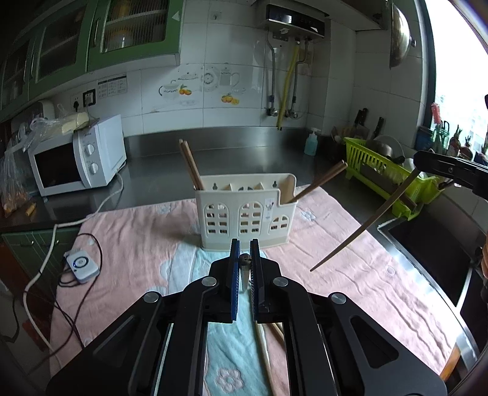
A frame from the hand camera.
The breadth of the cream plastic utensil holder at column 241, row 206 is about 19cm.
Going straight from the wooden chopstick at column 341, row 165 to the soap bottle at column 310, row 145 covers 79cm.
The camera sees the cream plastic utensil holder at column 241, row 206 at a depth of 33cm.
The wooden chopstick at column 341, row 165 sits 29cm from the camera.
